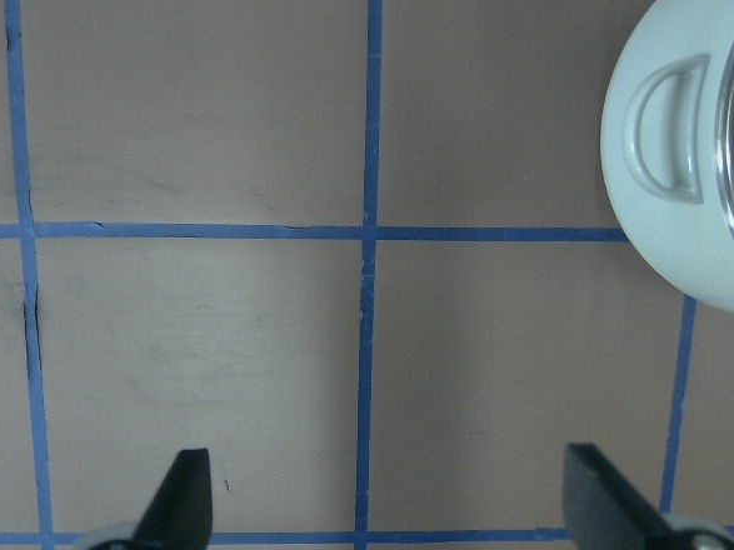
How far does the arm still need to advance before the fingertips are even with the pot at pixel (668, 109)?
Roughly 15.9 centimeters.
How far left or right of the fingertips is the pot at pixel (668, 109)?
It's 16.4 centimeters to the right.
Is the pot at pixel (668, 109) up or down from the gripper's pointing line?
The gripper should go up.
